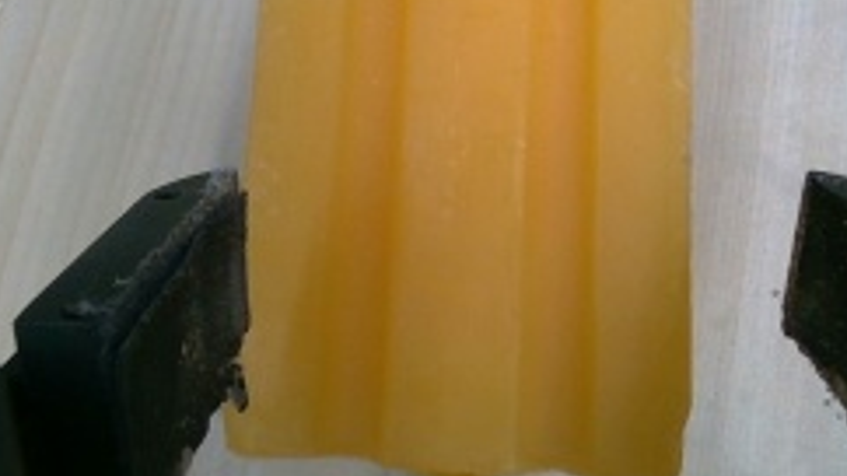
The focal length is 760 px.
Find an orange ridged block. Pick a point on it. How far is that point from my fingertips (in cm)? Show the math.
Where the fingertips would meet: pixel (516, 218), depth ~ 11.4 cm
Orange ridged block: pixel (470, 159), depth ~ 11.9 cm
Ahead = object depth - fingertip depth = 11.9 - 11.4 = 0.5 cm
Right of the fingertips ~ -0.7 cm
Down from the fingertips ~ -0.9 cm
Distance = sqrt(ahead**2 + right**2 + down**2) = sqrt(0.5**2 + (-0.7)**2 + (-0.9)**2) = 1.2 cm
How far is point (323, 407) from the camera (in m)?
0.116
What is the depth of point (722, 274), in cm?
19.7
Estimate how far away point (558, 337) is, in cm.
11.5
